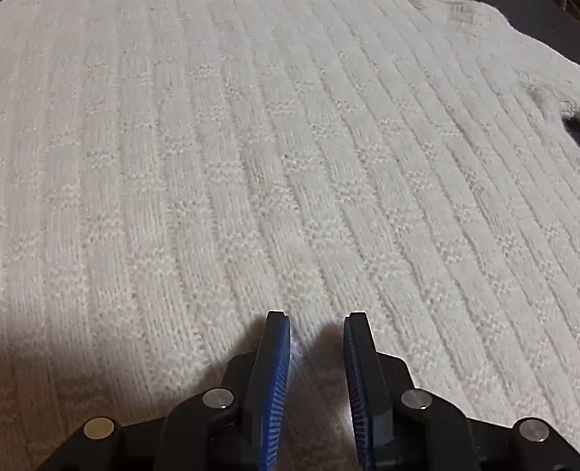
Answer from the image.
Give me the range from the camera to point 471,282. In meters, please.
About 0.144 metres.

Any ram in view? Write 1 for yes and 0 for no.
0

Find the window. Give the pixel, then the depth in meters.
This image doesn't seem to have a window in it.

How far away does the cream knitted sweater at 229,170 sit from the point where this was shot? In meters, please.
About 0.156 metres.

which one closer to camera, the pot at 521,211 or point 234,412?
No pot in view, so I can't say.

